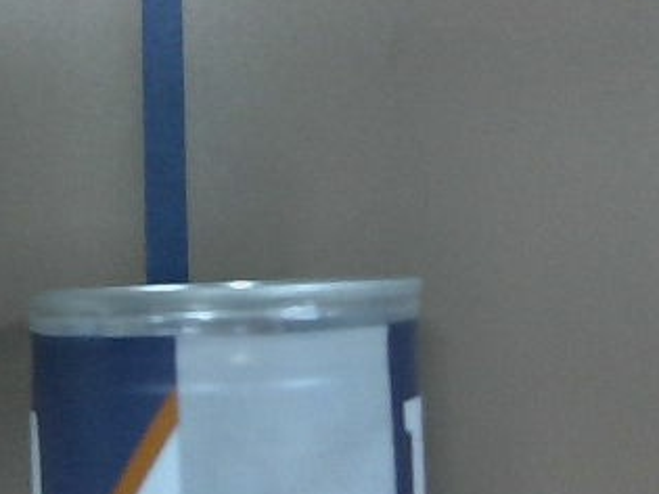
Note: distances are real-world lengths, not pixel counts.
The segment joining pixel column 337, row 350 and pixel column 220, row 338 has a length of 2.2 cm.
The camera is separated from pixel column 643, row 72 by 23.6 cm.
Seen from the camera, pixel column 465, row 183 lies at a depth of 23.2 cm.
